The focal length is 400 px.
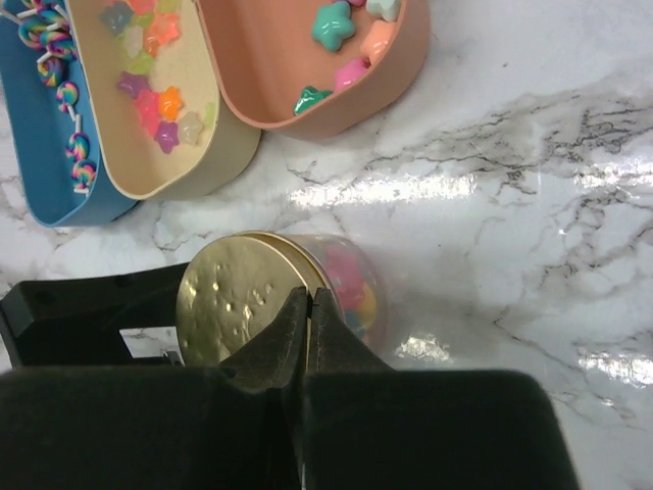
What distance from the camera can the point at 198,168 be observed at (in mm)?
214

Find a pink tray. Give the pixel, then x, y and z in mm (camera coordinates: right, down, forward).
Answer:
[337, 112], at (4, -61, 183)

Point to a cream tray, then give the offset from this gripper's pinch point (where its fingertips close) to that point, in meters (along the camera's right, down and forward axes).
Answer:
[219,153], offset (-0.053, -0.070, 0.066)

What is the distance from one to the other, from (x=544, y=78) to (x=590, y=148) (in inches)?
1.41

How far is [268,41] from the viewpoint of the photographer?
0.752 feet

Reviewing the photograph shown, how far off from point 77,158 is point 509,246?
32.8cm

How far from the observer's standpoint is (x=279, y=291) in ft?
0.518

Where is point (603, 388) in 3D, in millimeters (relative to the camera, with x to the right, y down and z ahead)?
(112, 58, 162)

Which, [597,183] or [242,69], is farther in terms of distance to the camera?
[242,69]

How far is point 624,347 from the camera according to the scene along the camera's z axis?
0.158 metres

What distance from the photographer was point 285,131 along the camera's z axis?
19.0cm

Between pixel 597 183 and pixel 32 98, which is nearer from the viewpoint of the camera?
pixel 597 183

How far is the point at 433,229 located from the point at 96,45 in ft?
0.832

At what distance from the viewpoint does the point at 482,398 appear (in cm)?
3.3

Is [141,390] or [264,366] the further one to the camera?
[264,366]

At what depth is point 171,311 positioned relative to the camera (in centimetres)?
20.3

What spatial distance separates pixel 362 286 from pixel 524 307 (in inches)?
2.87

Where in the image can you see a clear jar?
(352, 281)

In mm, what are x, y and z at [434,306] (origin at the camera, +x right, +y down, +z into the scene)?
(51, 29, 195)

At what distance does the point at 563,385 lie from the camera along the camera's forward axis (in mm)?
169
